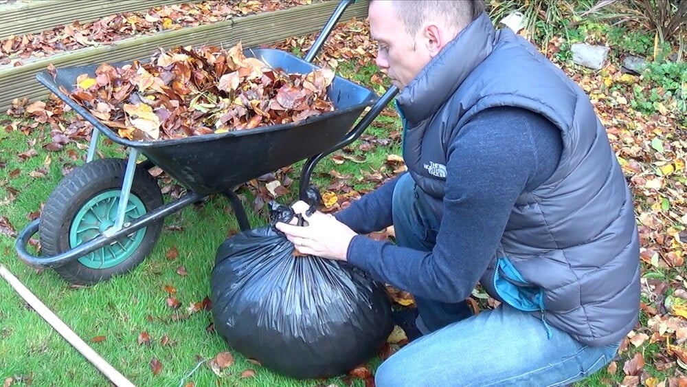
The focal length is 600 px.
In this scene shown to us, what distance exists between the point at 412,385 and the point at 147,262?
4.76 feet

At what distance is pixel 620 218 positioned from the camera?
1709mm

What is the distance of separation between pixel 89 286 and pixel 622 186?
2102 millimetres

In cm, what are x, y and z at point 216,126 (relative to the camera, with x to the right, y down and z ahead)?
(-50, -26, 235)

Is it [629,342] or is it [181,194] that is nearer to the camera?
[629,342]

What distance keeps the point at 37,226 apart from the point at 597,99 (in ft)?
13.5

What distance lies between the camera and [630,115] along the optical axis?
15.1ft

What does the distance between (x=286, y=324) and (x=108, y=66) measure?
4.39ft

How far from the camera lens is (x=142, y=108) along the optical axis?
2.28 metres

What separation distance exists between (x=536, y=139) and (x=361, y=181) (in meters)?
2.10

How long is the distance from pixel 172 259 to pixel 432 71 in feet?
5.63

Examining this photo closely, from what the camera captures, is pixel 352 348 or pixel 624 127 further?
pixel 624 127

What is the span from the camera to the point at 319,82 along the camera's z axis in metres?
2.57

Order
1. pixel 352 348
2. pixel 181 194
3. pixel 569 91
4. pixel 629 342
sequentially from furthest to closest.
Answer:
1. pixel 181 194
2. pixel 629 342
3. pixel 352 348
4. pixel 569 91

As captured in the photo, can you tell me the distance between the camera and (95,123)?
2.03 m

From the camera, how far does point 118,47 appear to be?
407 cm

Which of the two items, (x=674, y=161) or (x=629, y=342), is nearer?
(x=629, y=342)

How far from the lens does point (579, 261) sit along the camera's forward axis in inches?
64.9

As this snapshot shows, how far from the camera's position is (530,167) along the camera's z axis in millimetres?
1430

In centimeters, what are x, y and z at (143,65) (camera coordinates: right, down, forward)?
(-86, -55, 257)

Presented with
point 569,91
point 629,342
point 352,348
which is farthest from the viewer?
point 629,342

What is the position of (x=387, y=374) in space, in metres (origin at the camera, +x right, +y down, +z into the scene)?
(0.14, 0.56, 1.86)

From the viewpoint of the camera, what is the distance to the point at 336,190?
11.1 ft
